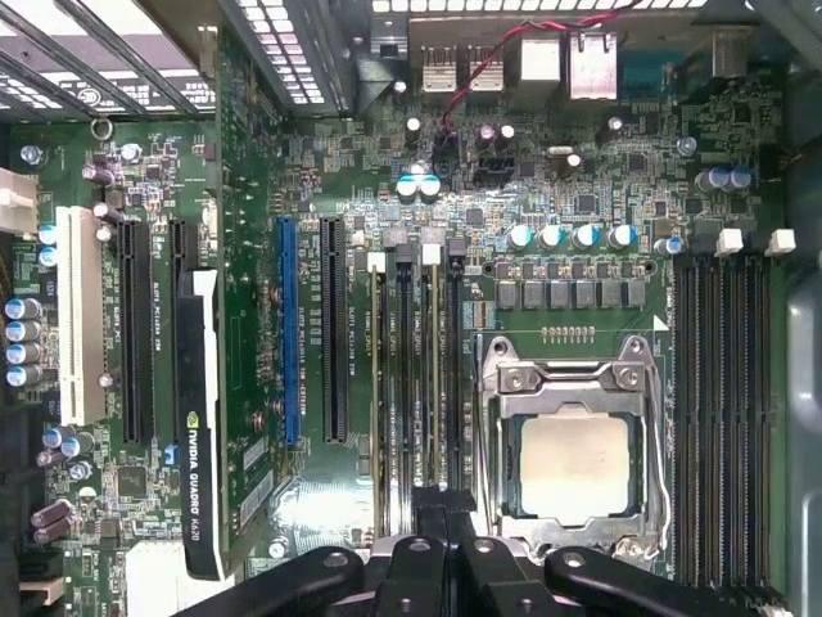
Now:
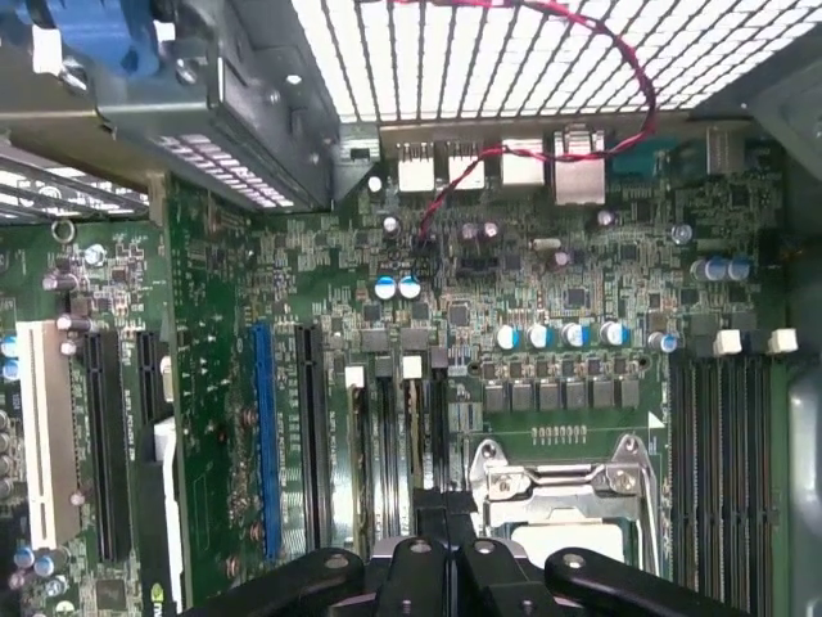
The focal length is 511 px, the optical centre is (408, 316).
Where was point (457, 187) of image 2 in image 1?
[478, 87]
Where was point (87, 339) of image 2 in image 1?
[122, 227]
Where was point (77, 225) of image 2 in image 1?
[115, 124]
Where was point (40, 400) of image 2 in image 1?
[75, 283]
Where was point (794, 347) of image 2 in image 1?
[792, 246]
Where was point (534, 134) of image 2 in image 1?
[552, 35]
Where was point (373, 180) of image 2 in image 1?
[398, 85]
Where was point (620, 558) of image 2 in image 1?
[626, 452]
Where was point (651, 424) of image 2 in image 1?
[656, 327]
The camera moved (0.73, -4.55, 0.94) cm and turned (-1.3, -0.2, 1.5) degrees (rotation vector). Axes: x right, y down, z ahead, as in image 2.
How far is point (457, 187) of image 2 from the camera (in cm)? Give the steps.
Match in image 1: (478, 87)
Lens distortion: small
Corrected for the turn = (478, 87) rotated by (1.3, 0.2, -1.5) degrees = (474, 71)
Shift in y = 71 - 187 = -116 px
Pixels from centre = 71 - 316 = -245 px
Depth = (focal length * move down - pixels from centre * move ahead) / shift = (511 * (-4.55) - (-245) * 0.94) / (-116) = (-2325.05 - (-230.3)) / (-116) = -2094.75 / (-116) = 18.1 cm
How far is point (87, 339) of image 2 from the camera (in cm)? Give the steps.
Match in image 1: (122, 227)
Lens distortion: small
Corrected for the turn = (122, 227) rotated by (1.3, 0.2, -1.5) degrees = (121, 223)
Shift in y = 223 - 339 = -116 px
Pixels from centre = 223 - 316 = -93 px
Depth = (focal length * move down - pixels from centre * move ahead) / shift = (511 * (-4.55) - (-93) * 0.94) / (-116) = (-2325.05 - (-87.42)) / (-116) = -2237.63 / (-116) = 19.3 cm
